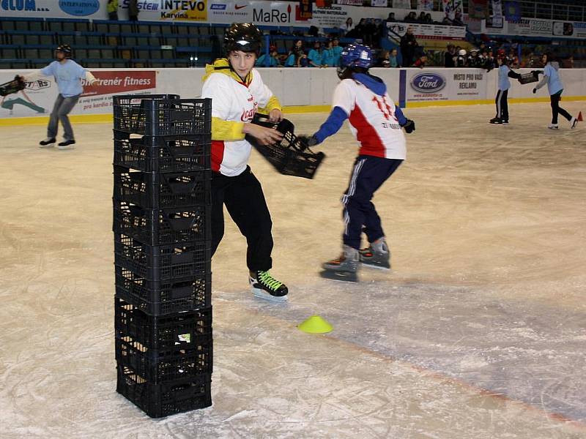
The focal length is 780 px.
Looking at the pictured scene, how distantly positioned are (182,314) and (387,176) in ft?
8.56

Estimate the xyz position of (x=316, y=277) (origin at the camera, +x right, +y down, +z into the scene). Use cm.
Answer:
(15, 39, 517)

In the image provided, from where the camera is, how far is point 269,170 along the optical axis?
993cm

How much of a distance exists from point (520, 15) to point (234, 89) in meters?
31.4

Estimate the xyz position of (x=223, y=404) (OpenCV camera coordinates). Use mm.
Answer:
(-279, 745, 3146)

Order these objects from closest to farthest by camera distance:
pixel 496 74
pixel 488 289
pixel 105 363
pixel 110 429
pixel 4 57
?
pixel 110 429 < pixel 105 363 < pixel 488 289 < pixel 4 57 < pixel 496 74

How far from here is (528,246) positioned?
19.7 ft

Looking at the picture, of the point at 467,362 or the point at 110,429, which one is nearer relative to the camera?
the point at 110,429

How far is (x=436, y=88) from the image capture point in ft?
69.4

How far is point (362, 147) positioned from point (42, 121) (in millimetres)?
10757

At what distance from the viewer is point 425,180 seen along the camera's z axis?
913 centimetres

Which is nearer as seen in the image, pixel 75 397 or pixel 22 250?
pixel 75 397

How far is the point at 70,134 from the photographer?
11.6 meters

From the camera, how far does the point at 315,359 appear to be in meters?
3.66

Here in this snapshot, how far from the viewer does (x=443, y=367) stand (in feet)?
11.8

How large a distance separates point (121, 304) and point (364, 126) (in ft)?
8.17

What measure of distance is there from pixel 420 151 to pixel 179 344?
9140 mm

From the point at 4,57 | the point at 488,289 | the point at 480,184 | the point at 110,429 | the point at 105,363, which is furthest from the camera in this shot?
the point at 4,57

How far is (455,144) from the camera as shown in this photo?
41.6 feet

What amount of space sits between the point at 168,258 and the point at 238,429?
689 millimetres

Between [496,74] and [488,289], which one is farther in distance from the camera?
[496,74]

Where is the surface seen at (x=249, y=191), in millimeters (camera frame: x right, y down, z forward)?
(-248, -161, 4453)

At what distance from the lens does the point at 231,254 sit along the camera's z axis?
18.7ft
